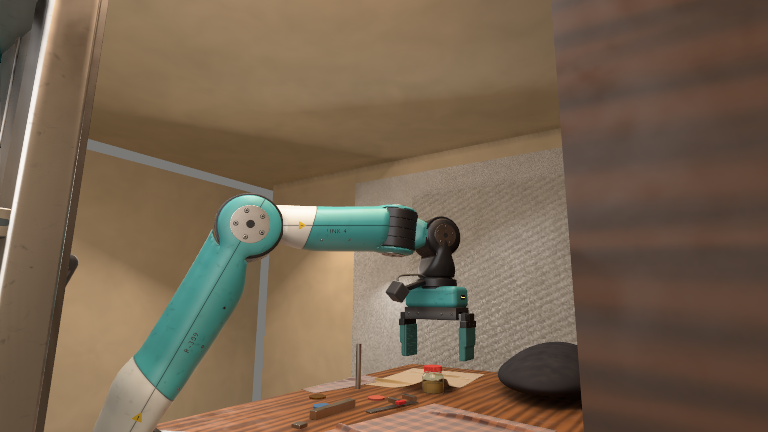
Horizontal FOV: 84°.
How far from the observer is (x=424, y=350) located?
10.640 feet

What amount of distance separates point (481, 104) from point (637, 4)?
256.3cm

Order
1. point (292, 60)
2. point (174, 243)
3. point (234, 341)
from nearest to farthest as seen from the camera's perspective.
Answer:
1. point (292, 60)
2. point (174, 243)
3. point (234, 341)

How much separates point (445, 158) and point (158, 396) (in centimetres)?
320.8

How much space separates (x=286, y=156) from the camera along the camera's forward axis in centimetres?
373.7

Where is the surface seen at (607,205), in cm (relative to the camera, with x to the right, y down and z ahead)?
(13.3, -0.6, 25.5)

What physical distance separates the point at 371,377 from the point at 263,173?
9.549ft

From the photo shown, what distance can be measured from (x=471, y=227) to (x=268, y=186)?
2.50 meters

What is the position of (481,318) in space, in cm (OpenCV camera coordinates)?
(69.5, 73.0, 304.3)

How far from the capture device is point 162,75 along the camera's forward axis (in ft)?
7.87

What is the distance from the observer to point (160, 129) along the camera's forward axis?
3.16 m

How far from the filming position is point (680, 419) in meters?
0.22

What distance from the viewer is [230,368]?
443.0 cm

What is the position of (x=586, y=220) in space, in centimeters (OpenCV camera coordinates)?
(12.3, 0.3, 26.0)

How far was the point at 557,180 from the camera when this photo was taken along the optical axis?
2914 millimetres

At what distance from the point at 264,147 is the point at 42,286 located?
330.3 centimetres

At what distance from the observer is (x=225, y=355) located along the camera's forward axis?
173.06 inches

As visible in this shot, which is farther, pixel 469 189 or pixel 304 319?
pixel 304 319

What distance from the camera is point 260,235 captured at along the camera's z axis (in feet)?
1.97

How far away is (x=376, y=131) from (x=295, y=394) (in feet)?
6.93

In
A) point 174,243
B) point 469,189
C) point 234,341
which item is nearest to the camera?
point 469,189

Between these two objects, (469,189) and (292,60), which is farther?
(469,189)

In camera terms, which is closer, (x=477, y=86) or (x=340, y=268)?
(x=477, y=86)
